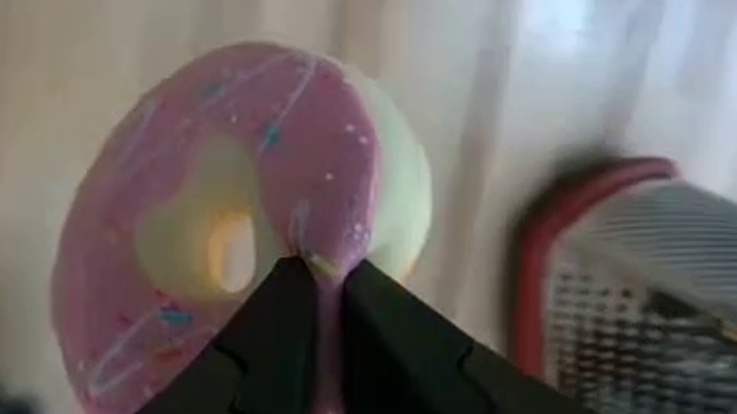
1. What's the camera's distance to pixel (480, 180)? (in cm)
35.2 cm.
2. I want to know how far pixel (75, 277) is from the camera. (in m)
0.125 m.
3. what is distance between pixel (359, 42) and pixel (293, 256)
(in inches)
7.6 in.
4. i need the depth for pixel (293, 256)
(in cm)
10.6 cm.
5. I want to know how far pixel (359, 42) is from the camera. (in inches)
11.1 in.
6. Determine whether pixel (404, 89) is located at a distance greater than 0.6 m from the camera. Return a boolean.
False
